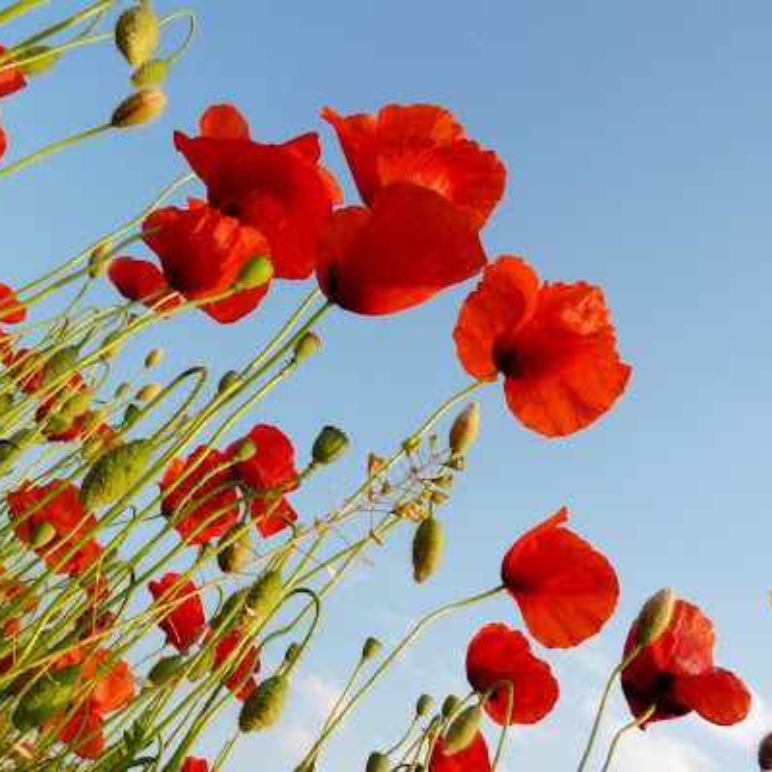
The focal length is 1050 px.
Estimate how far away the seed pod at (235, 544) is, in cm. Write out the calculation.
Edge pixels: (234, 524), (234, 572)
Physical size ≈ 1.9 cm
Size in pixels = 572 - 524 = 48 px
Distance from the camera = focal length · physical size / size in pixels = 1050 · 1.9 / 48 = 41.6 cm
